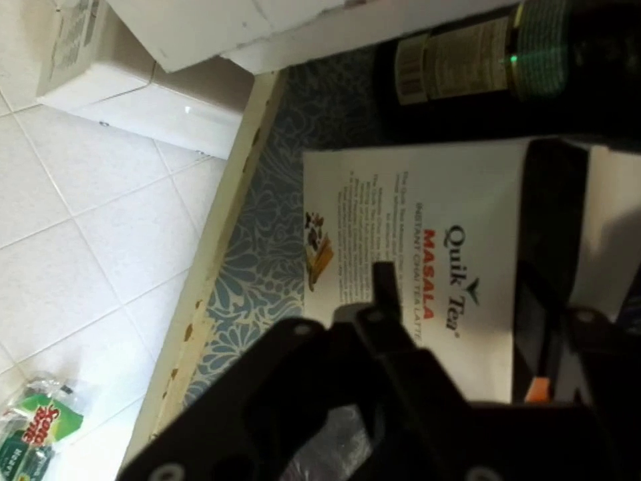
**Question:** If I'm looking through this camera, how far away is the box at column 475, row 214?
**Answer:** 6.1 inches.

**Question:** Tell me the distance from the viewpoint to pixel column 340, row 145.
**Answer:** 10.1 inches.

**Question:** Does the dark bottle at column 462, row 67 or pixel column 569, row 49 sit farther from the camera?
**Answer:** The dark bottle at column 462, row 67.

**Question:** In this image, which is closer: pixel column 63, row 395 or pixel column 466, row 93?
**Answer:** Pixel column 466, row 93.

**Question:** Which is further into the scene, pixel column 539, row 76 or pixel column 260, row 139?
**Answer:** Pixel column 260, row 139.

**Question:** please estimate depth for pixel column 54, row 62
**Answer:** 16.7 inches.

